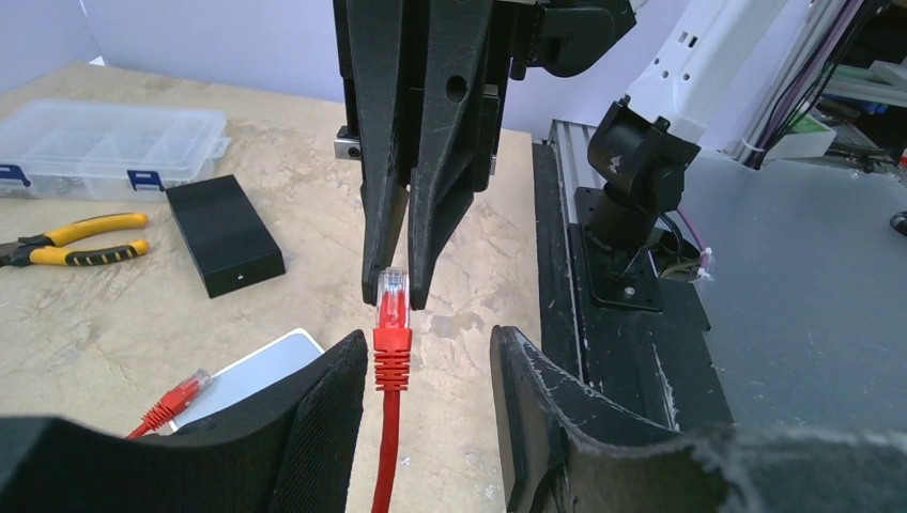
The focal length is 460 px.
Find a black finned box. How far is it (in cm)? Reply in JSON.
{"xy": [234, 250], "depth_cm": 39.8}
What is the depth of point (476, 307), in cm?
42.2
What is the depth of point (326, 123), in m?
0.643
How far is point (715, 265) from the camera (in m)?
0.502
